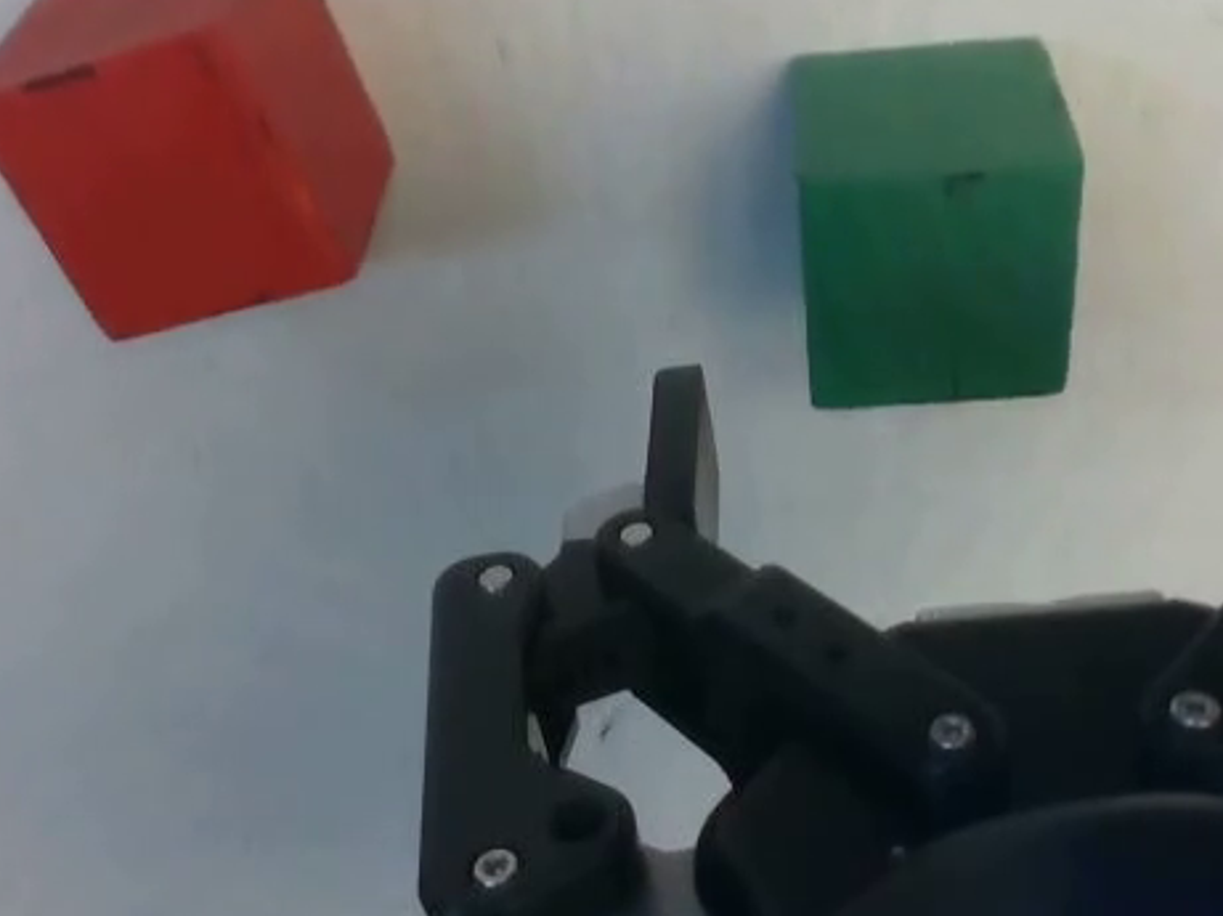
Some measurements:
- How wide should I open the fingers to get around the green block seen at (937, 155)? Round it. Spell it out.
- Two inches.
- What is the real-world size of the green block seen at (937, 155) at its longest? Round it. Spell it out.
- Three inches.
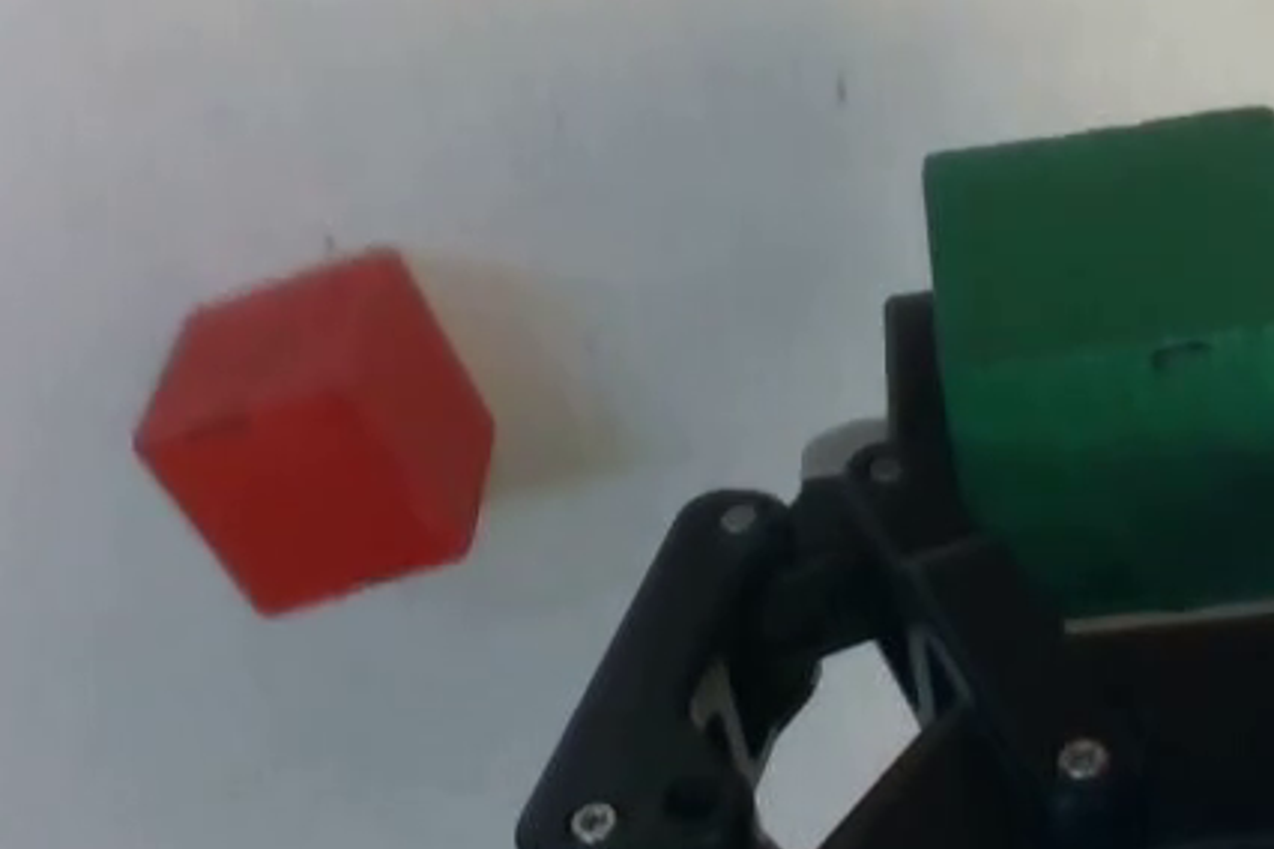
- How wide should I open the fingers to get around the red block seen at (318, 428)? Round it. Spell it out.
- Three inches.
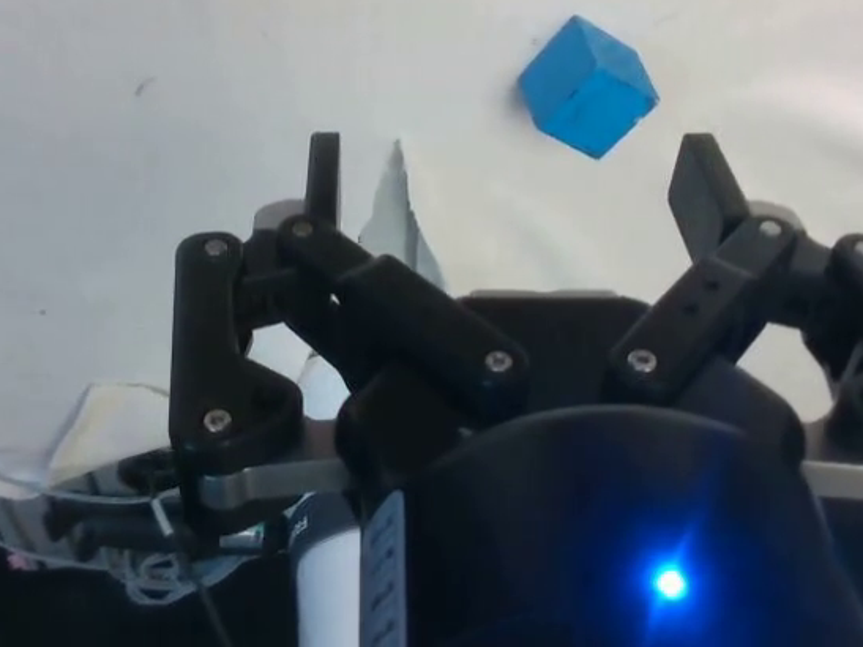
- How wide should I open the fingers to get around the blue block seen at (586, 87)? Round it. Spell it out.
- Three inches.
